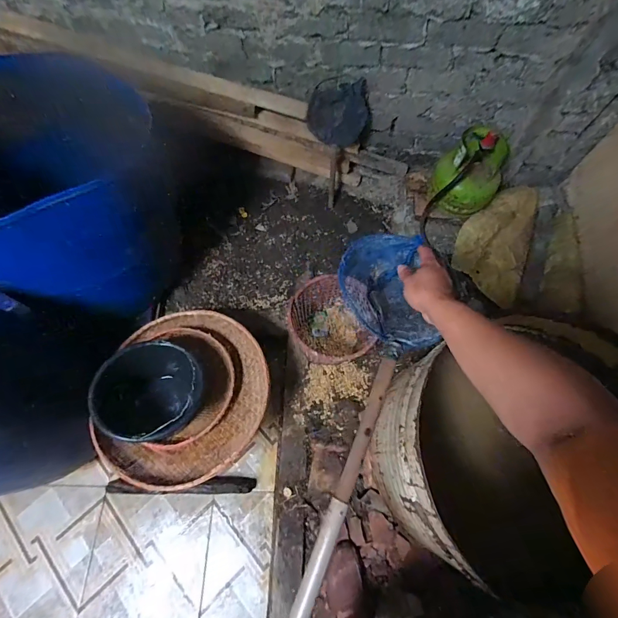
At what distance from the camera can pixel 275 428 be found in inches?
54.08

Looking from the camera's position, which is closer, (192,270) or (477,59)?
(477,59)

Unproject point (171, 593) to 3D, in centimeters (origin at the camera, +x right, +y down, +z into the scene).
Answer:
(-47.0, 97.3, 118.3)

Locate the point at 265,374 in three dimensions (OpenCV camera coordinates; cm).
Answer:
(-13.4, 20.4, 107.8)

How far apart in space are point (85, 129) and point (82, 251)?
467 mm

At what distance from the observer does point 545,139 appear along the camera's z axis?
4.622ft

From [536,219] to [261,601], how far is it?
1.932 m

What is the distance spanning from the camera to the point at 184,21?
3.767ft

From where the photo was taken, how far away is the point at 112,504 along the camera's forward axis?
128.6 cm

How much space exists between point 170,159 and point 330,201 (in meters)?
0.705

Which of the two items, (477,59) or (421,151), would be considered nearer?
(477,59)

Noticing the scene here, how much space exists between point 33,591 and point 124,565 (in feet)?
0.997

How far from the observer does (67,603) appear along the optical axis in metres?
1.160

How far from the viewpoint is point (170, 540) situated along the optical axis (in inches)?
48.89

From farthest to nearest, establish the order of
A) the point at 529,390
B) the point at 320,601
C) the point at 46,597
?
the point at 46,597, the point at 320,601, the point at 529,390

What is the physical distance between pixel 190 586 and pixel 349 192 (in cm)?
170.2

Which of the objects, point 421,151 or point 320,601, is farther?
point 421,151

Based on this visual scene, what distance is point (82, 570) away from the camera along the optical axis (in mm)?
1209

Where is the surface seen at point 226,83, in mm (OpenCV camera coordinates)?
(-317, -865, 1324)

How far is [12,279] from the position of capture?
106.4 cm

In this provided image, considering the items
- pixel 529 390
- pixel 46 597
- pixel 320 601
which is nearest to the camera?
pixel 529 390

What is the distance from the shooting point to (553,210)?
1.575m

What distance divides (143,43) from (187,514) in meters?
1.691
